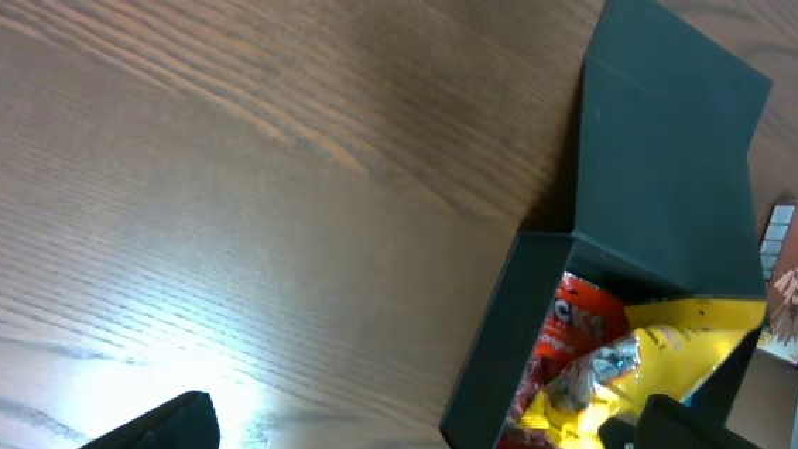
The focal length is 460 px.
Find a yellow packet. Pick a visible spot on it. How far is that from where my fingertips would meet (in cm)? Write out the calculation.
Where the fingertips would meet: pixel (418, 417), depth ~ 9.5 cm
Yellow packet: pixel (688, 333), depth ~ 31.7 cm
Forward = object depth - fingertip depth = 31.7 - 9.5 = 22.2 cm
Right of the fingertips ~ 18.6 cm
Down from the fingertips ~ 2.1 cm
Straight-line distance = sqrt(forward**2 + right**2 + down**2) = sqrt(22.2**2 + 18.6**2 + 2.1**2) = 29.0 cm
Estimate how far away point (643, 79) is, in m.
0.412
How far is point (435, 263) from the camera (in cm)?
37.4
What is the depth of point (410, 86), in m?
0.357
